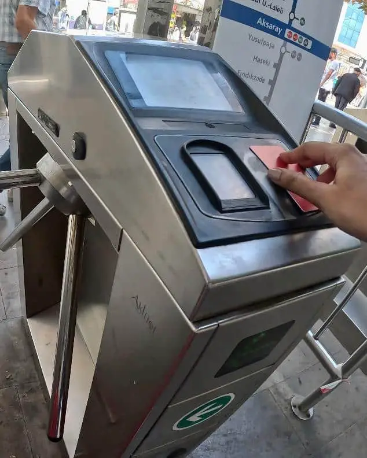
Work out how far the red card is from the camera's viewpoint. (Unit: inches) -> 26.7 in
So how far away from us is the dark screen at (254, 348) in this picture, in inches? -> 27.4 in
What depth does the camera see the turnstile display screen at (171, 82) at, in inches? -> 28.0 in
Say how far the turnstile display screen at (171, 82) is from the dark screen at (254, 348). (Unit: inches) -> 12.4 in
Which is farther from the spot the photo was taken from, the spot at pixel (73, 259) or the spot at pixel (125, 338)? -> the spot at pixel (73, 259)
